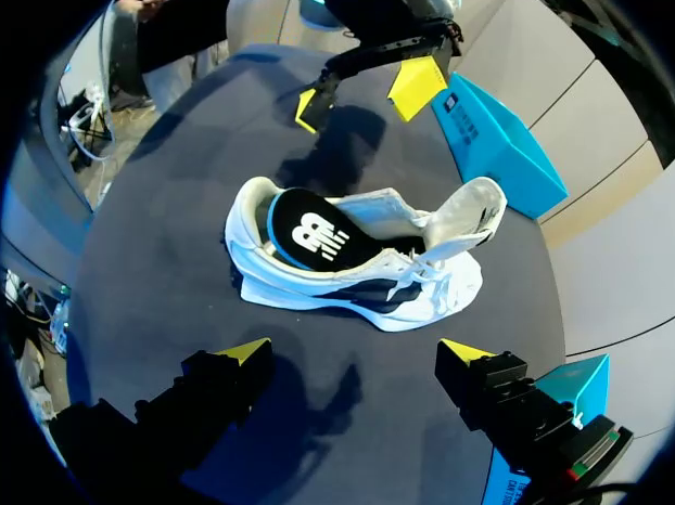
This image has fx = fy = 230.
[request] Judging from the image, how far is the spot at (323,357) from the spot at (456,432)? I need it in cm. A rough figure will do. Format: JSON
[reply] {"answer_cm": 21}
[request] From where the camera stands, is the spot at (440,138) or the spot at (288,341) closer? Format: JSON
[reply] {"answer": "spot at (288,341)"}
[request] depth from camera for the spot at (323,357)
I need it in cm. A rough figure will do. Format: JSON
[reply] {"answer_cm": 22}
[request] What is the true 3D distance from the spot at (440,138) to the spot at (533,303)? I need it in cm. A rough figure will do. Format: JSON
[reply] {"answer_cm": 44}
